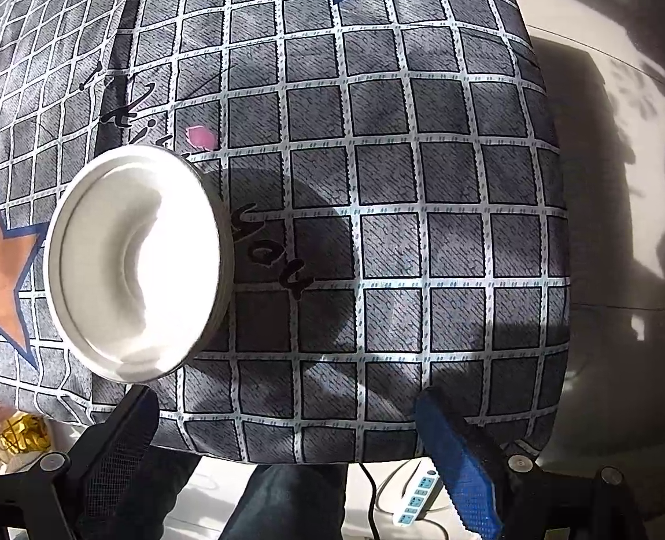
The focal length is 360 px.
Depth check: is the spot at pixel (577,300) in front of the spot at pixel (459,433) from the camera's point of view?
No
Please tell me the depth of the power strip near (416,498) as seen from the camera. Roughly is fine.
~0.75 meters
Has the spot at pixel (180,296) got more than 0.3 meters of space between it and the camera?
No
